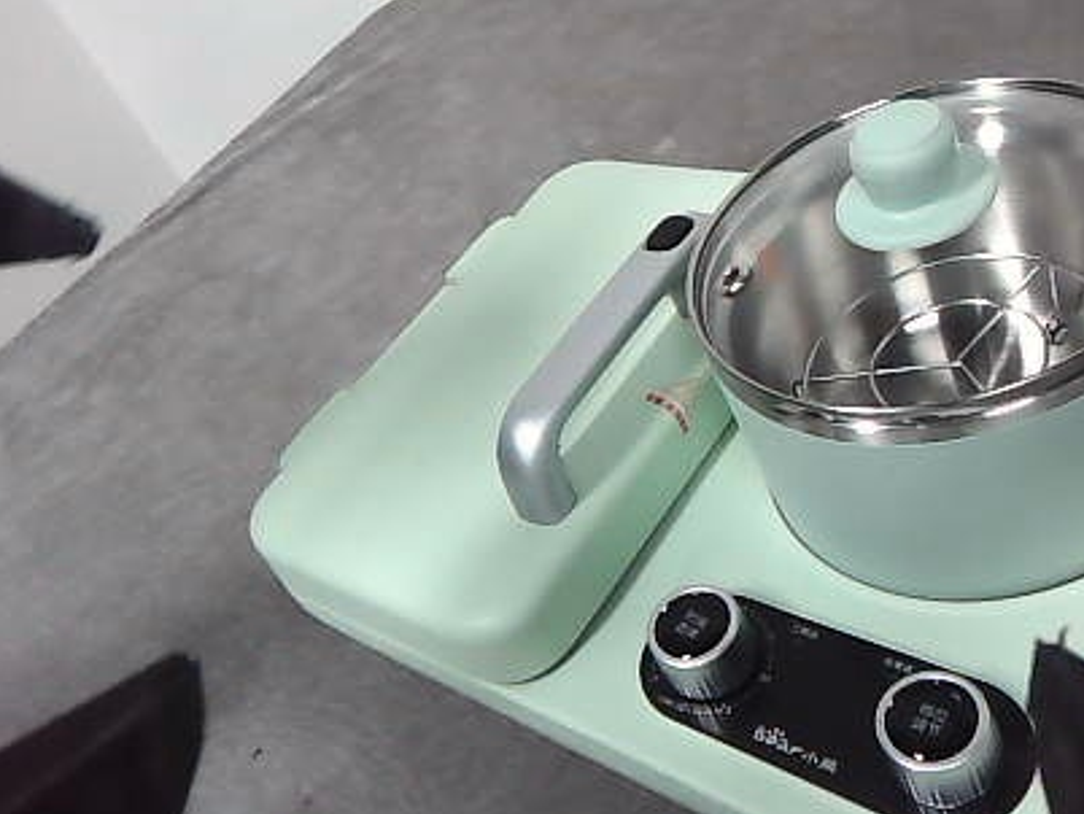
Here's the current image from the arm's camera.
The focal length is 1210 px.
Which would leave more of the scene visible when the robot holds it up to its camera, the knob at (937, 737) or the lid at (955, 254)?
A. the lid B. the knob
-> B. the knob
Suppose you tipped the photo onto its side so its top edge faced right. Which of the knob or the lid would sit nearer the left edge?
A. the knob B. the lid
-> A. the knob
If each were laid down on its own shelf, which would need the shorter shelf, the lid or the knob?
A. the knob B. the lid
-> A. the knob
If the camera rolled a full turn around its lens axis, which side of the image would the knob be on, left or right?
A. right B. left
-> A. right
